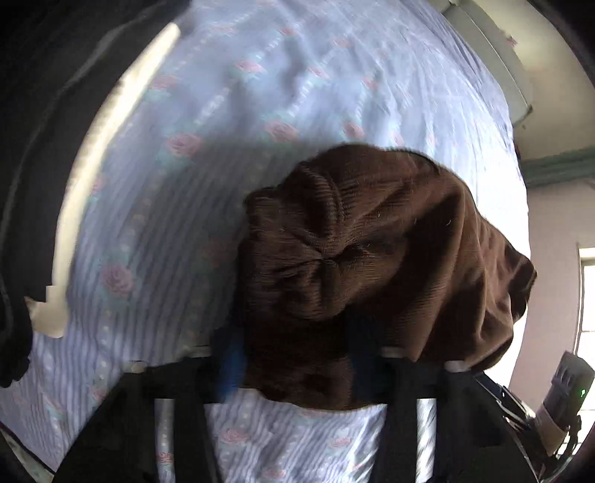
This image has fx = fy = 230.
| the surface at 275,259 distance to camera | 9.6 cm. |
| the surface at 261,211 depth | 9.6 cm. |
| the surface at 310,102 depth (from camera) | 15.8 cm. |
